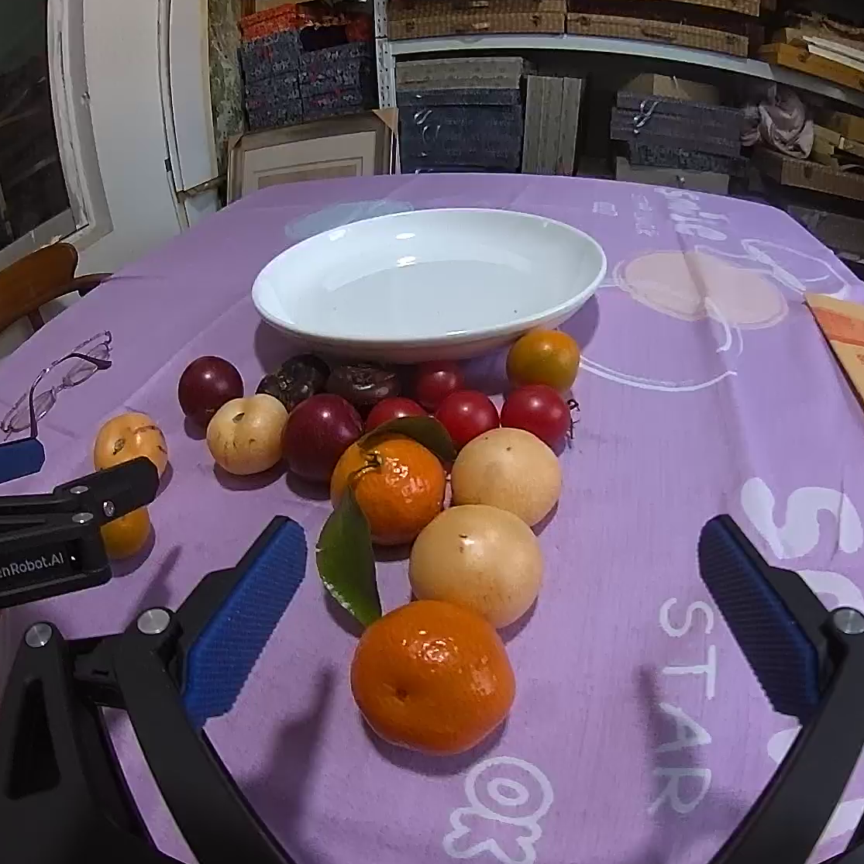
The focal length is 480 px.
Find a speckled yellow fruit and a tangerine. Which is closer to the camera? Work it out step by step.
Speckled yellow fruit: pixel (476, 557), depth: about 14.5 cm
Tangerine: pixel (432, 683), depth: about 10.6 cm
Depths: 10.6 < 14.5
Answer: tangerine
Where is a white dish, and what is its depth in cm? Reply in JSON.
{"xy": [420, 284], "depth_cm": 36.6}
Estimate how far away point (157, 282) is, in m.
0.438
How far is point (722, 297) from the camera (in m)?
0.369
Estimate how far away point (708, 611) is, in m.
0.159
